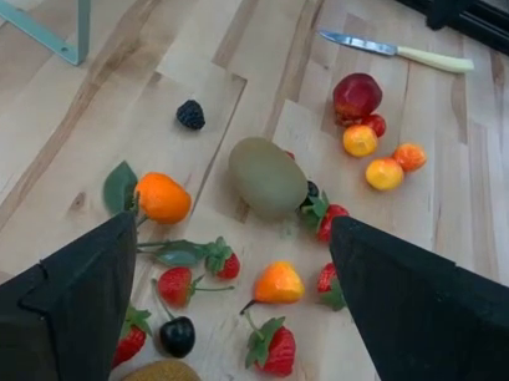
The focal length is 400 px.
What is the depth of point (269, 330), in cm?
27.5
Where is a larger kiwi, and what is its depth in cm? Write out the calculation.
Position in the image: (268, 176)
Endpoints: (234, 146), (296, 209)
Span in the image = √((296 - 234)² + (209 - 146)²) = 88 px
Actual span ≈ 7.2 cm
Distance = focal length · actual span / span in the image = 400 · 7.2 / 88 = 32.7 cm
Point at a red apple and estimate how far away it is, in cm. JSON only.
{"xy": [359, 95], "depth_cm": 40.2}
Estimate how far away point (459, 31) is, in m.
0.581
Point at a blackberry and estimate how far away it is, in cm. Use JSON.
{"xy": [189, 116], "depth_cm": 35.7}
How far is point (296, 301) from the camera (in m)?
0.294
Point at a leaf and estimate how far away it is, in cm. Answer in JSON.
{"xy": [120, 188], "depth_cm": 31.6}
